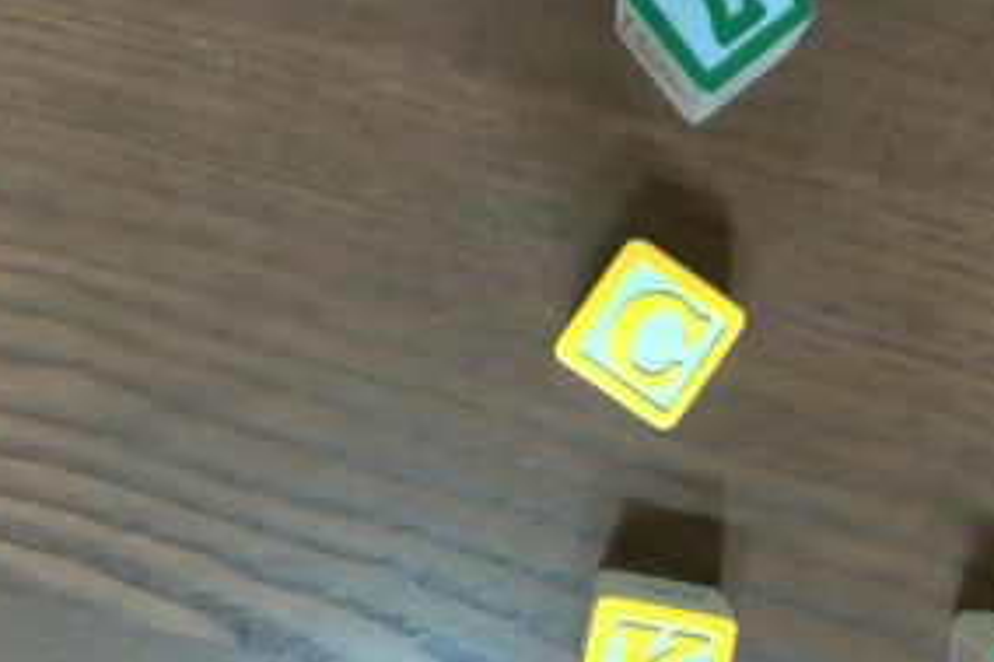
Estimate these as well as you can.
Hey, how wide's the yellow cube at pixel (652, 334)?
2.9 cm
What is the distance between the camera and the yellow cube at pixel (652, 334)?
23.4 cm
